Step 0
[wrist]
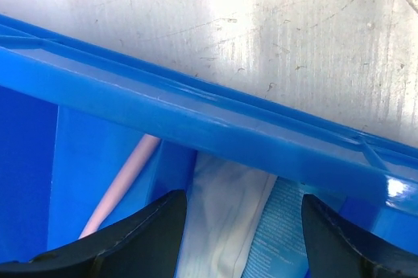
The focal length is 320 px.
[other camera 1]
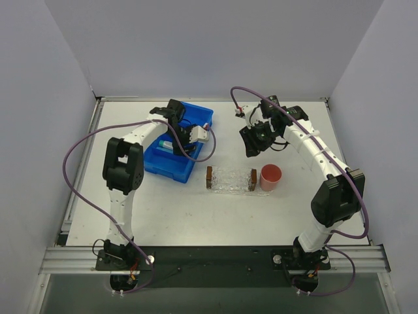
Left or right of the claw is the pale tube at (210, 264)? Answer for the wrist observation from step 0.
left
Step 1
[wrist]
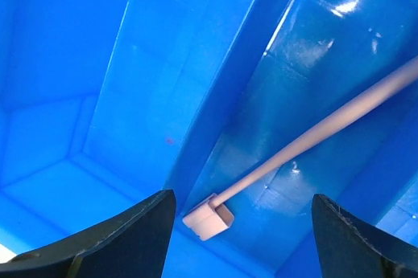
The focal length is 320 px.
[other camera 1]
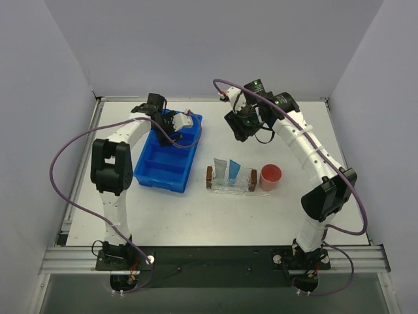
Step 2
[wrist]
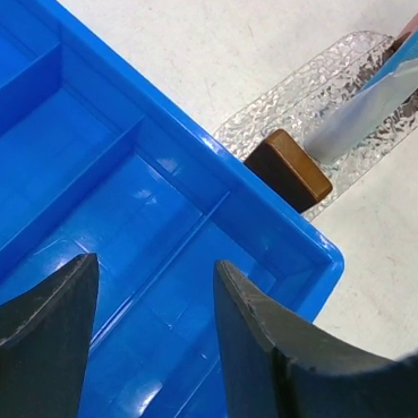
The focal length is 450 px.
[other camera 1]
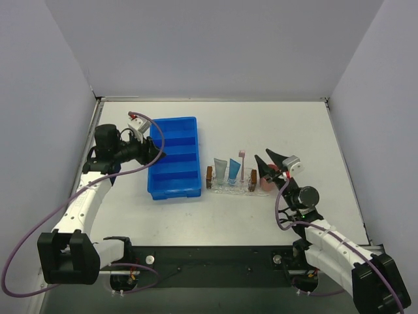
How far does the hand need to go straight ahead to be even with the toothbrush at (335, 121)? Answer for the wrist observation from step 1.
0.036 m
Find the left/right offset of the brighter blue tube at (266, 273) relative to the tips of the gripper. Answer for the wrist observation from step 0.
right by 0.013 m
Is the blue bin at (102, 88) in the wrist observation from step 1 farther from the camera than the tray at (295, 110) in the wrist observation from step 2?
no
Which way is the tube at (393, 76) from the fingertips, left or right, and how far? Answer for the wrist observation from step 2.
right by 0.139 m
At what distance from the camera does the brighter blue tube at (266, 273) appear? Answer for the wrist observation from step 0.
0.171 m
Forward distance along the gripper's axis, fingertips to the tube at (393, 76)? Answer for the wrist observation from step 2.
0.156 m
